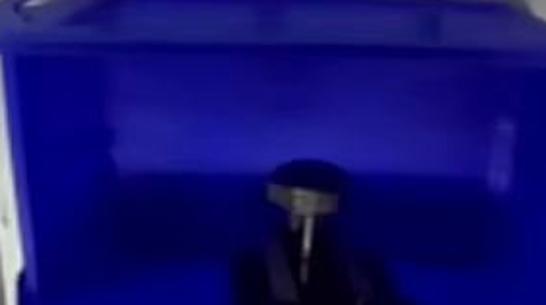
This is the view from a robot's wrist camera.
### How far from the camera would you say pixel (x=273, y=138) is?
That's 0.239 meters.

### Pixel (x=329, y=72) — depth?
Roughly 0.231 meters.

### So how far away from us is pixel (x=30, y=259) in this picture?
About 0.220 meters from the camera.

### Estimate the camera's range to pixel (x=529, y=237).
About 0.223 meters.

